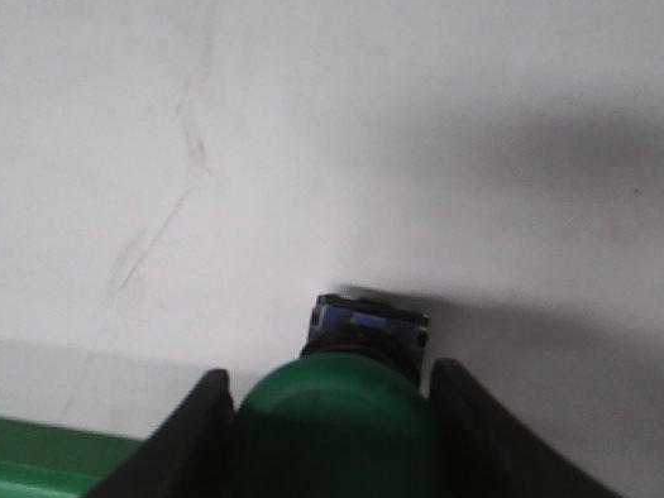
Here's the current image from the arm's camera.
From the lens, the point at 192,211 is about 18 centimeters away.
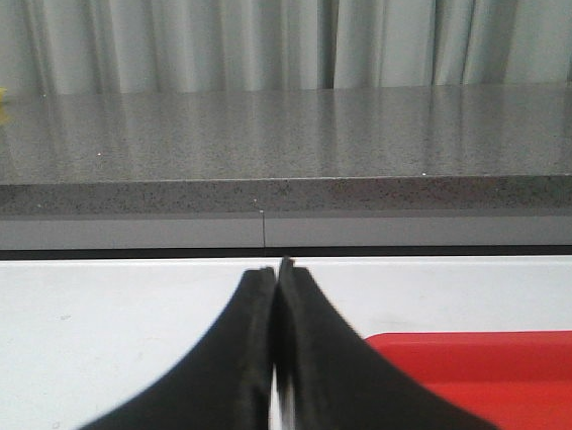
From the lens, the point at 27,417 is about 37 centimeters away.
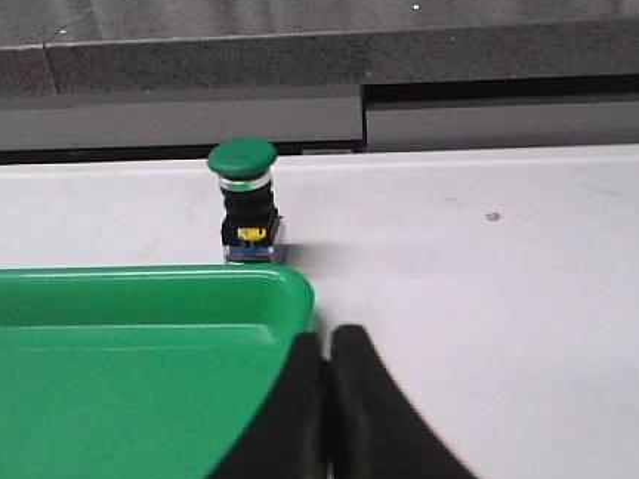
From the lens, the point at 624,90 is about 52 centimeters away.
